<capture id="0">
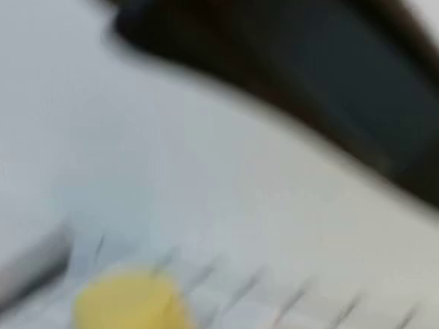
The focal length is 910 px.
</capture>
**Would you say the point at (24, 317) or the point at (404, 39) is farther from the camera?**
point at (24, 317)

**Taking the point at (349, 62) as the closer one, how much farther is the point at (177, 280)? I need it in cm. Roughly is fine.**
58

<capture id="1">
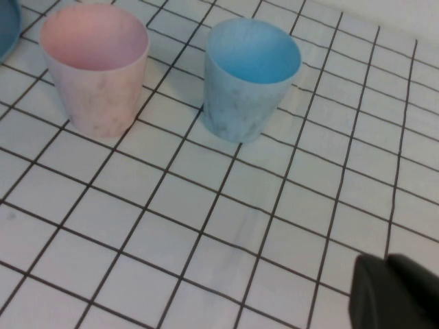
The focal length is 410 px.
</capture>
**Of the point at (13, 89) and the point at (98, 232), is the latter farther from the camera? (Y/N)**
N

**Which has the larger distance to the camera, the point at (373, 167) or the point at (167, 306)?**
point at (373, 167)

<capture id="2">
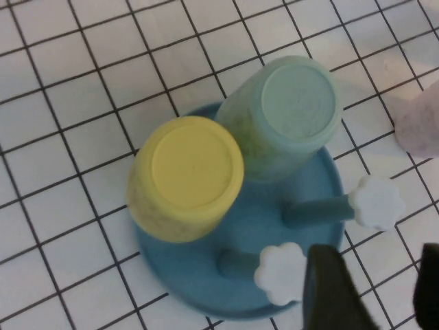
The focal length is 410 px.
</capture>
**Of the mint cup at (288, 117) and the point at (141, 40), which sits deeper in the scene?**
point at (141, 40)

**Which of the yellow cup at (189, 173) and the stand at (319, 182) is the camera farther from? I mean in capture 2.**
stand

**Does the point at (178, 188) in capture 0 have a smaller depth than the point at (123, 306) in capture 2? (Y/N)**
N

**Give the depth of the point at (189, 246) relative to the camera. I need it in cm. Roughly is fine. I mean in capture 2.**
36

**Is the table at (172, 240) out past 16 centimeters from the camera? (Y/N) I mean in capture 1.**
Y

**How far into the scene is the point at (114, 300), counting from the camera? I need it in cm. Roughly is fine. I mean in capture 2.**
34

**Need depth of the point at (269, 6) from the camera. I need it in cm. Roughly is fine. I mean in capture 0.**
18

